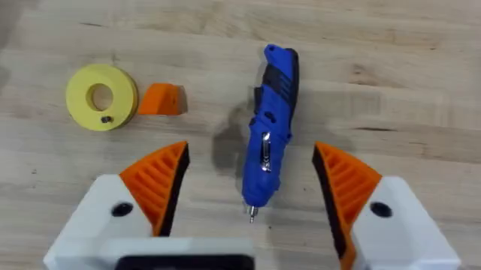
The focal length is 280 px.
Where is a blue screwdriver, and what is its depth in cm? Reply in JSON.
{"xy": [271, 128], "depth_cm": 33.3}
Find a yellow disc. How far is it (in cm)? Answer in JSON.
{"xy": [101, 97], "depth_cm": 37.3}
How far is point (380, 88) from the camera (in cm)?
36.8
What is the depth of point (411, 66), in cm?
36.5
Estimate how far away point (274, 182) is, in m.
0.34
